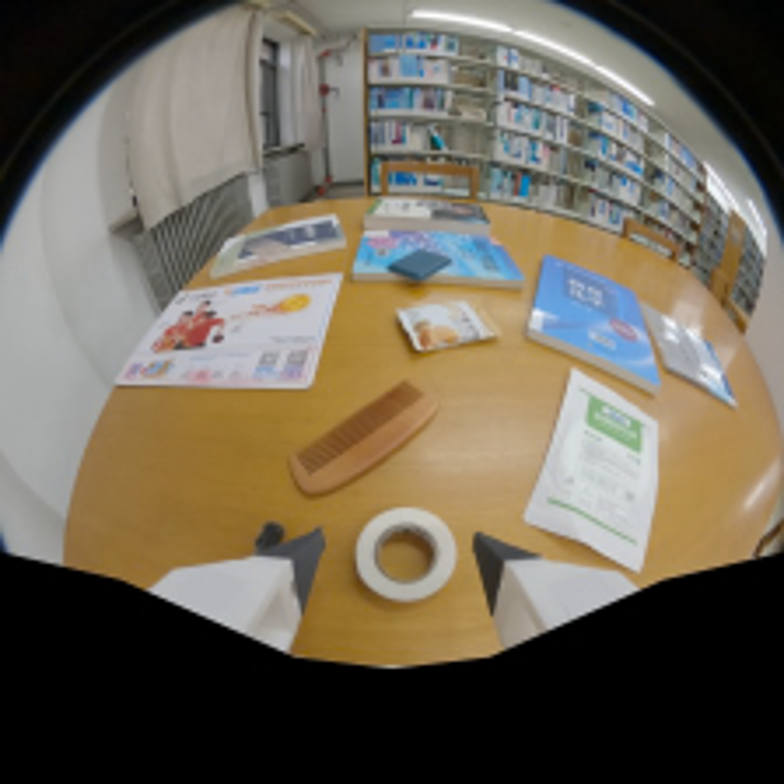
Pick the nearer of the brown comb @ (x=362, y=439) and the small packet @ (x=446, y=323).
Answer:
The brown comb.
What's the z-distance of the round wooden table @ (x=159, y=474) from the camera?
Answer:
0.221 meters.
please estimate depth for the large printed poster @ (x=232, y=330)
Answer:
0.352 meters.
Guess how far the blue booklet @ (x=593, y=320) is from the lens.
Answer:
0.353 meters.
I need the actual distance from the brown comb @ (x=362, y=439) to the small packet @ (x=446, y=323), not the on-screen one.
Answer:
0.170 meters.
